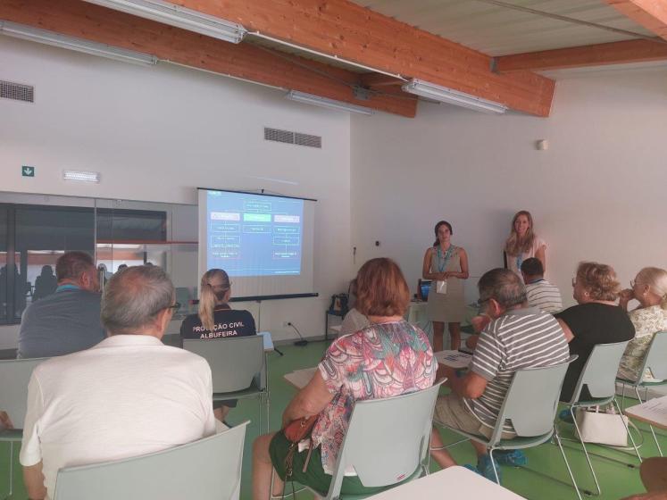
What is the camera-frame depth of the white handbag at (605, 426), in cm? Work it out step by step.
Edges: (577, 425), (627, 431)
Physical span parallel to the image plane ≈ 33.5 cm
Apparent span = √((627 − 577)² + (431 − 425)²) = 50 px
Focal length ≈ 500 px
Depth = focal length × physical span / apparent span = 500 × 33.5 / 50 = 335.0 cm
